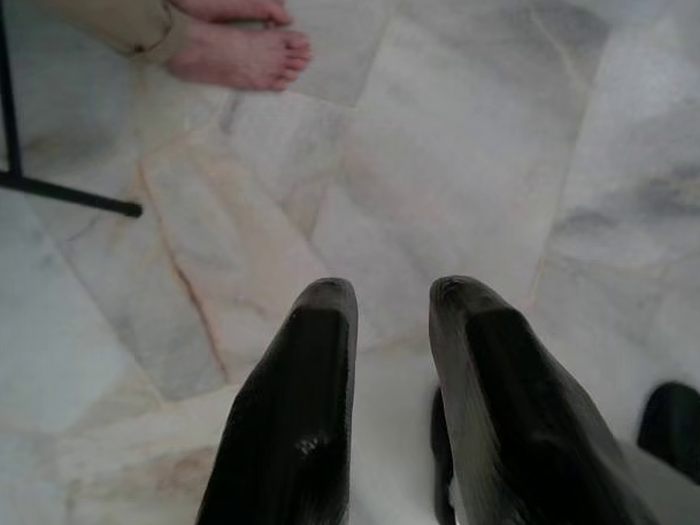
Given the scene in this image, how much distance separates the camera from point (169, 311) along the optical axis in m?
0.743

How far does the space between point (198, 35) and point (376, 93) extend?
28.5 centimetres

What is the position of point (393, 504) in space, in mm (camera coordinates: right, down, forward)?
(60, 332, 644)

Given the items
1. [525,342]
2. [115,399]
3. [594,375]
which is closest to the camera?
[525,342]

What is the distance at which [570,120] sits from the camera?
67.6cm

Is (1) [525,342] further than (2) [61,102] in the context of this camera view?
No

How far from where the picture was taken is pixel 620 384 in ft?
2.068

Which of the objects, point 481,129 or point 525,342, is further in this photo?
point 481,129

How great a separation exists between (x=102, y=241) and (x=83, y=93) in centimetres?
28.7

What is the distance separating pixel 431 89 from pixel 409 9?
14.0 centimetres

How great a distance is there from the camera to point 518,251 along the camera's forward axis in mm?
663

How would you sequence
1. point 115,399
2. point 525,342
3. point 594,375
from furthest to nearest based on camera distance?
1. point 115,399
2. point 594,375
3. point 525,342

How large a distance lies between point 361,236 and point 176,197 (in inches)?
12.45

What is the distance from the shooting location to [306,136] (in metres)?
0.738

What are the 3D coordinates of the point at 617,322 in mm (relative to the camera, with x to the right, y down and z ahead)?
(368, 82, 639)

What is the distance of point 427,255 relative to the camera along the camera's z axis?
682 mm

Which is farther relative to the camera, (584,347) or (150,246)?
(150,246)

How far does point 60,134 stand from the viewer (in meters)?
0.851

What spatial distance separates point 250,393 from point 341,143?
2.264 ft

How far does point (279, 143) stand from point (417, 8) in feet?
0.998

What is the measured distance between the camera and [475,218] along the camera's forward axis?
2.221 ft

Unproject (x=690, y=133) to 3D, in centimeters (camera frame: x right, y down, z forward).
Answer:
(48.3, -18.3, 65.4)

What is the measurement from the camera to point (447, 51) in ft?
2.351
